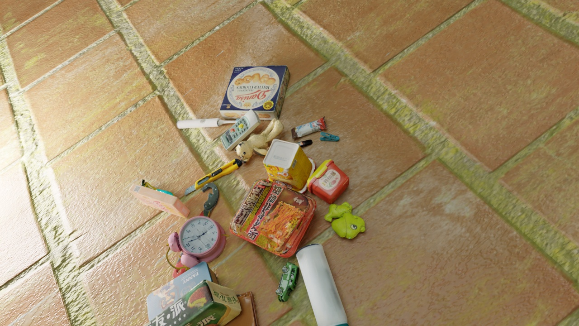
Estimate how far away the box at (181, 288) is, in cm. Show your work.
Edge pixels: (147, 310), (213, 272)
Actual size ~ 18.1 cm
Size in pixels = sqrt((213 - 147)**2 + (310 - 272)**2) = 76 px
Focal length ~ 420 px
Distance from the camera = focal length * actual size / size in pixels = 420 * 18.1 / 76 = 100.0 cm
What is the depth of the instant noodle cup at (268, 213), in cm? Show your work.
Edge pixels: (242, 201), (305, 231)
Actual size ~ 17.3 cm
Size in pixels = sqrt((305 - 242)**2 + (231 - 201)**2) = 70 px
Distance from the camera = focal length * actual size / size in pixels = 420 * 17.3 / 70 = 103.8 cm
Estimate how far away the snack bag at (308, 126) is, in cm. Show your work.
Edge pixels: (291, 134), (325, 123)
Actual size ~ 10.1 cm
Size in pixels = sqrt((325 - 291)**2 + (134 - 123)**2) = 36 px
Distance from the camera = focal length * actual size / size in pixels = 420 * 10.1 / 36 = 117.8 cm
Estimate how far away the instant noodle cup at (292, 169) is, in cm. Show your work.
Edge pixels: (266, 153), (313, 172)
Actual size ~ 13.0 cm
Size in pixels = sqrt((313 - 266)**2 + (172 - 153)**2) = 51 px
Distance from the camera = focal length * actual size / size in pixels = 420 * 13.0 / 51 = 107.1 cm
